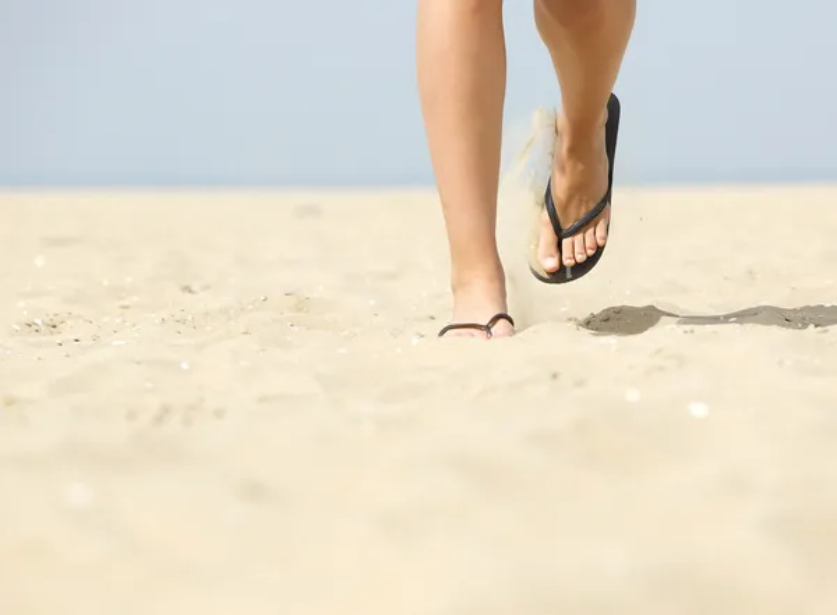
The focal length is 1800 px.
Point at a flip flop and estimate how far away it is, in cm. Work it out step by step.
Pixel: (587, 216)
Edges: (551, 283), (618, 99)
Size in pixels = √((618 − 551)² + (283 − 99)²) = 196 px
Physical size ≈ 23.2 cm
Distance from the camera = focal length × physical size ÷ size in pixels = 1800 × 23.2 ÷ 196 = 213.1 cm
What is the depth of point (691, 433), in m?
1.48
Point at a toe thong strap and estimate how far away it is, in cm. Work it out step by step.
Pixel: (479, 327)
Edges: (440, 331), (514, 320)
Size in pixels = √((514 − 440)² + (331 − 320)²) = 75 px
Physical size ≈ 7.6 cm
Distance from the camera = focal length × physical size ÷ size in pixels = 1800 × 7.6 ÷ 75 = 182.4 cm
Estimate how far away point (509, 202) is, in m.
2.20
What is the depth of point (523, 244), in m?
2.17
